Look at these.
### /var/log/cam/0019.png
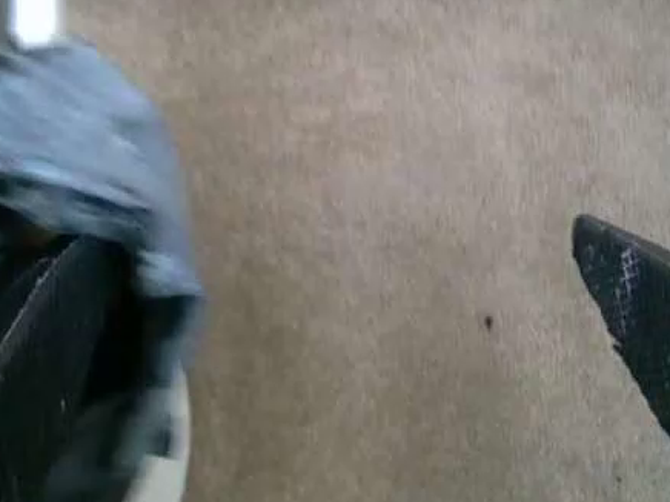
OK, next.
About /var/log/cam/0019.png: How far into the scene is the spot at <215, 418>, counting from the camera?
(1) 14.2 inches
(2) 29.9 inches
1
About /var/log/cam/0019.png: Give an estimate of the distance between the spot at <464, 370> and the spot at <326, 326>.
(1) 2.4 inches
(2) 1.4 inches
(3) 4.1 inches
3
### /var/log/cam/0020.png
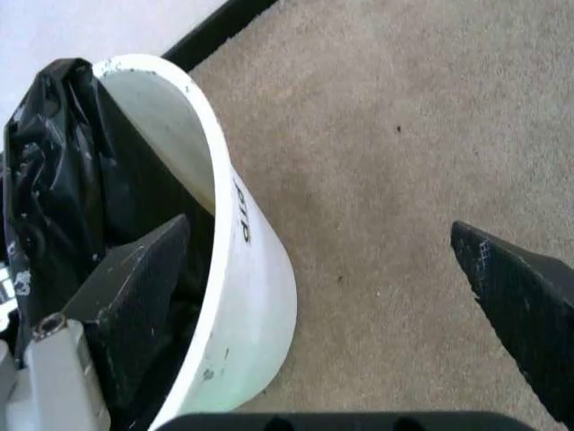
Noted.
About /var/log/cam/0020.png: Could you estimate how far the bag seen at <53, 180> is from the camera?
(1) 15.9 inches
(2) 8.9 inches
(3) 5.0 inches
2
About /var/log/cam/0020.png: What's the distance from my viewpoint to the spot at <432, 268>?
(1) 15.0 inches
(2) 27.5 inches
1
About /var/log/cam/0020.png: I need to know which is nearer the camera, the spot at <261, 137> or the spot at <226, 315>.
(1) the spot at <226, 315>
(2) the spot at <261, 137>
1
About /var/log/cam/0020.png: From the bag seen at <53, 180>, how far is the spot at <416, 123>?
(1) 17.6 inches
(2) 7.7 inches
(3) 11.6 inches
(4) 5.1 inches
1
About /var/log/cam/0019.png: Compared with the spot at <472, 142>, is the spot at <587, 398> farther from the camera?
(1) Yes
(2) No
2
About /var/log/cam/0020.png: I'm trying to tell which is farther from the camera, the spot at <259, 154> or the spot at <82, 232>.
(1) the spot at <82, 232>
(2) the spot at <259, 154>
2
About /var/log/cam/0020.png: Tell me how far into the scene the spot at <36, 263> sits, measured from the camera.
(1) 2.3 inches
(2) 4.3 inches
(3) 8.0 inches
3
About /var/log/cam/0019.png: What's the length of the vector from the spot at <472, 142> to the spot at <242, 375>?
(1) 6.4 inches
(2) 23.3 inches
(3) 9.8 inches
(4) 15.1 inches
3
